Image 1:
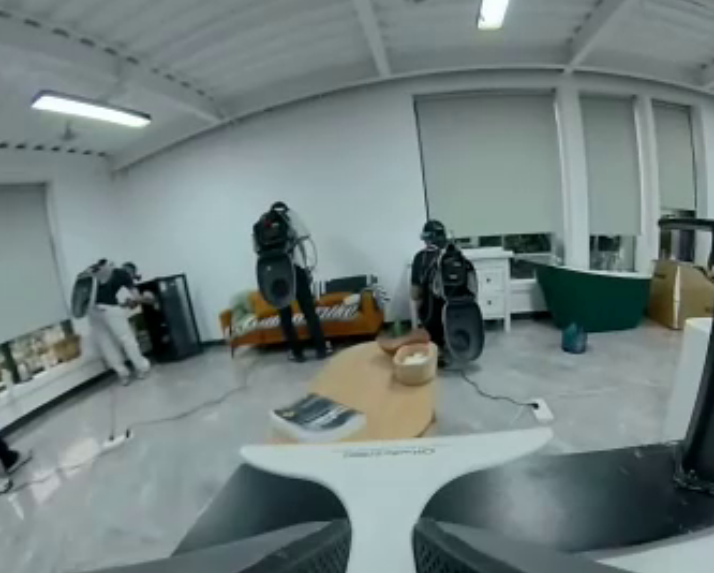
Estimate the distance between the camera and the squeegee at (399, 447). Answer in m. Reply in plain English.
0.12 meters, roughly.
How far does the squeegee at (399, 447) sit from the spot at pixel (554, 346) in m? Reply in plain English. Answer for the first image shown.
Close to 2.74 meters.
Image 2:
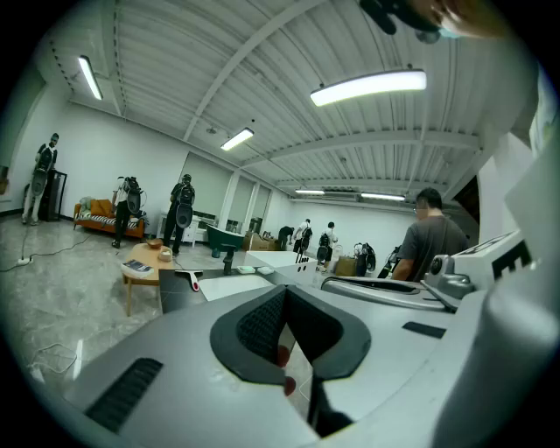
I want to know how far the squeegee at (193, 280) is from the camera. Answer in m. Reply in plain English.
Roughly 0.51 meters from the viewpoint.
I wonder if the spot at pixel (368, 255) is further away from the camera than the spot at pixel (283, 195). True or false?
False
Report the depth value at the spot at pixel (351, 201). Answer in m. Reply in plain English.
Looks like 4.26 meters.
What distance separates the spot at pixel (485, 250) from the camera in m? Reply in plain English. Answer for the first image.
Close to 3.12 meters.
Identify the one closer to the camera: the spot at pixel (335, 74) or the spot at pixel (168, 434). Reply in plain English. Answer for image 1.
Looks like the spot at pixel (168, 434).
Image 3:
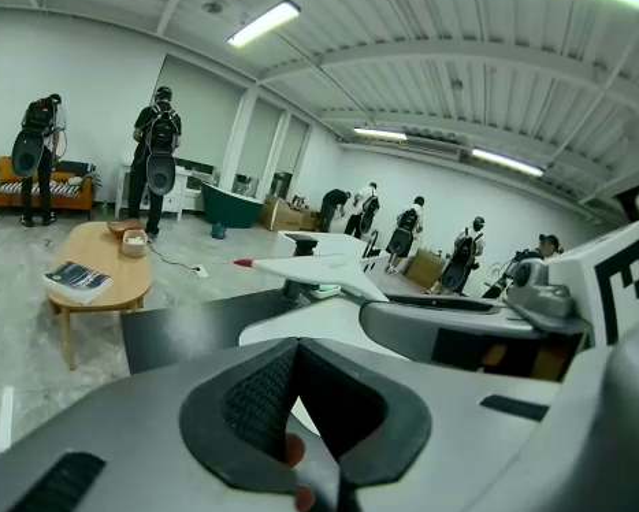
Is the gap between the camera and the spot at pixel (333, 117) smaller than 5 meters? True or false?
True
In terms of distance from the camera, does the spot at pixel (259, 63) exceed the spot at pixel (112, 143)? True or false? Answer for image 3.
True
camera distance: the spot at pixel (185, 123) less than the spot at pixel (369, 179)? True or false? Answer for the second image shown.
True
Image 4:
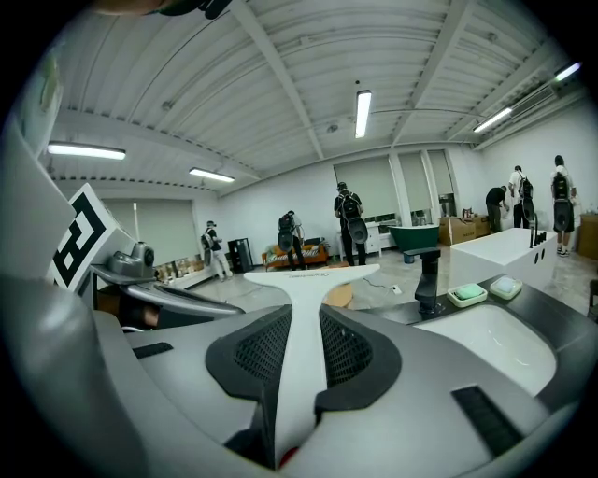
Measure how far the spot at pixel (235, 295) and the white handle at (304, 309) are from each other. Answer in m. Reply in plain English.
The distance is about 2.94 meters.
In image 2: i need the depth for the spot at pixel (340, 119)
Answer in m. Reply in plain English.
About 1.62 meters from the camera.
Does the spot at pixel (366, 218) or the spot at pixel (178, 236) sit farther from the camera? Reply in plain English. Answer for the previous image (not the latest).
The spot at pixel (366, 218) is deeper.
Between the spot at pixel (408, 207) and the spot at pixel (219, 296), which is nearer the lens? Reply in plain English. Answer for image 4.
The closer one is the spot at pixel (219, 296).
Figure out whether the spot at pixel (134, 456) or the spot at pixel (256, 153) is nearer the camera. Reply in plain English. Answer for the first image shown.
the spot at pixel (134, 456)
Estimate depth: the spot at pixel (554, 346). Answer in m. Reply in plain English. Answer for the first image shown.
I'd estimate 2.33 meters.
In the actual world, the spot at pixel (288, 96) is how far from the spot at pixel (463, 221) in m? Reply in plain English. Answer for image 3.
It comes to 4.27 meters.
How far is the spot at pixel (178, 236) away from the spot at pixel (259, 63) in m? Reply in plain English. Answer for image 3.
Straight line: 3.12 meters.
